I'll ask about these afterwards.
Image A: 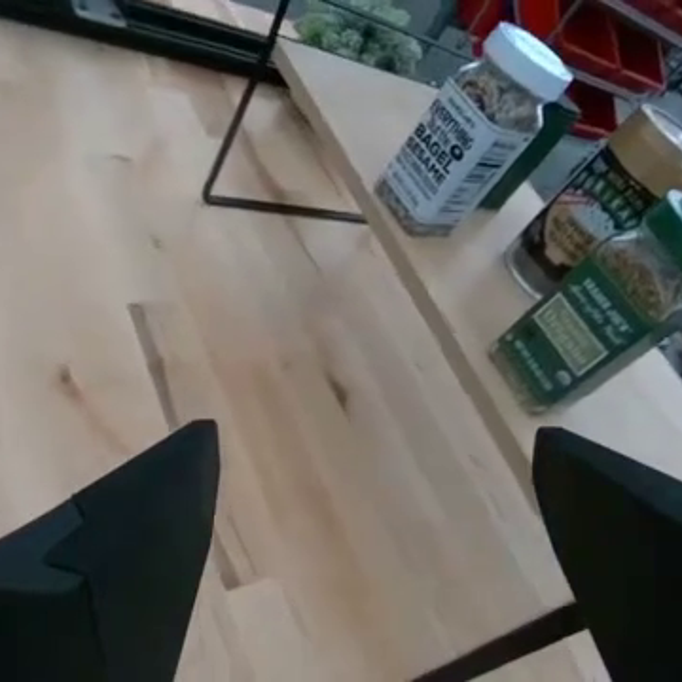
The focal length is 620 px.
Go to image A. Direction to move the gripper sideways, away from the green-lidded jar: left.
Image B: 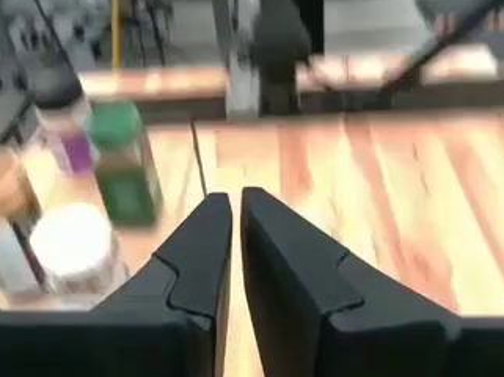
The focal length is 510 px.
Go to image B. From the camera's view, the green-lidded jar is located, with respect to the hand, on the left.
